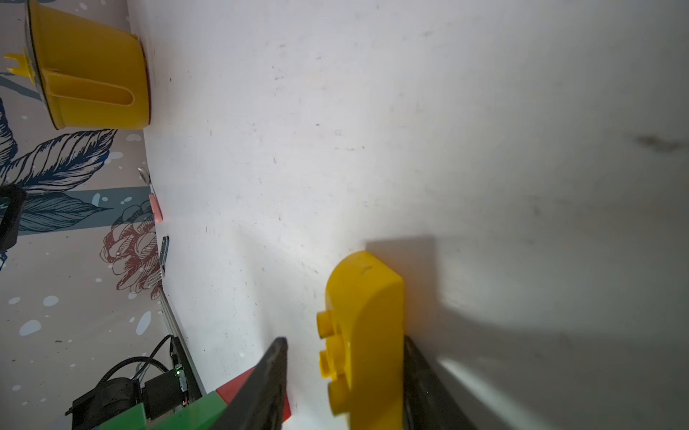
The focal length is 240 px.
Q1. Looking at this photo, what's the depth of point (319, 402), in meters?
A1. Estimated at 0.149 m.

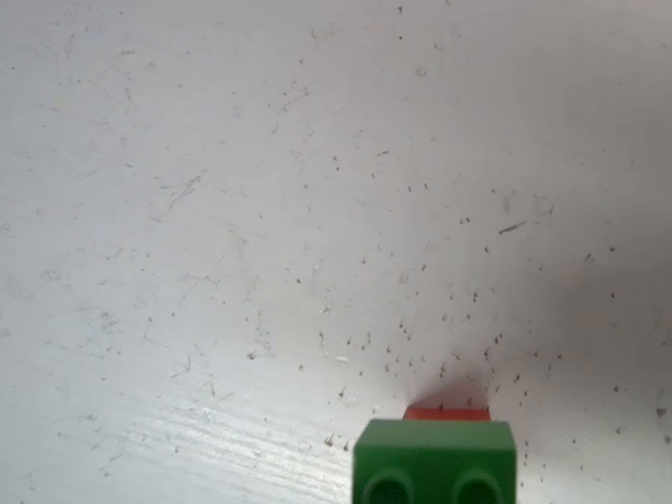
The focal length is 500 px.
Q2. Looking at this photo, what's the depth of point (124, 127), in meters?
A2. Estimated at 0.222 m.

